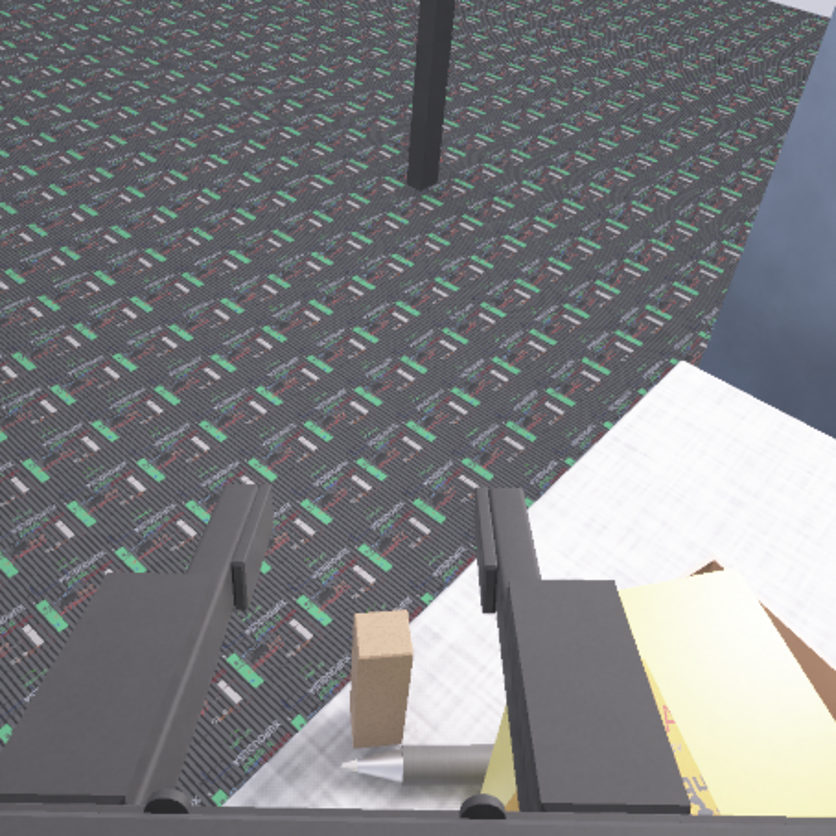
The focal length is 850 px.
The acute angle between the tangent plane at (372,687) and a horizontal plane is 90°.
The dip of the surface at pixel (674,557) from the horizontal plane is 0°.
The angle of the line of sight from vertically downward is 46°.
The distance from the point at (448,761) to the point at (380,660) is 7.4 cm.
